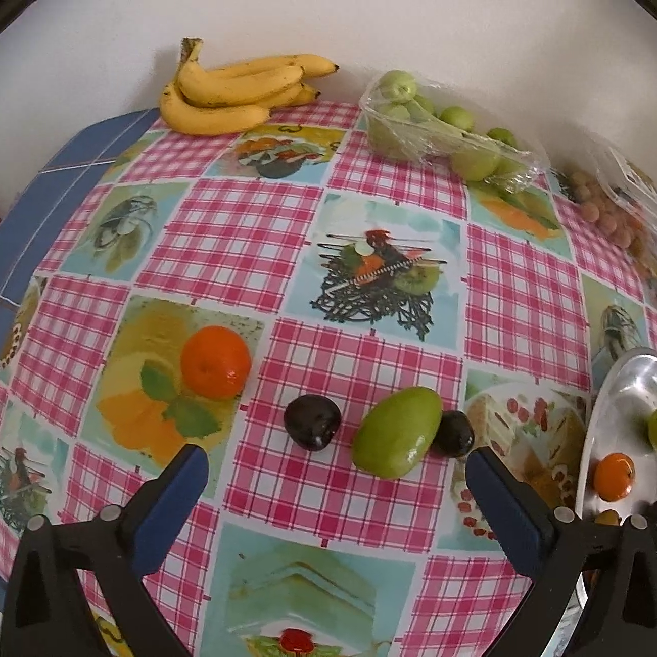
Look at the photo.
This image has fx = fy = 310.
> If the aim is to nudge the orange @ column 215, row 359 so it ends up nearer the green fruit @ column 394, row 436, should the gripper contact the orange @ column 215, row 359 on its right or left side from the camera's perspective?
Left.
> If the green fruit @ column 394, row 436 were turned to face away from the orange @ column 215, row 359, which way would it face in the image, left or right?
Right.
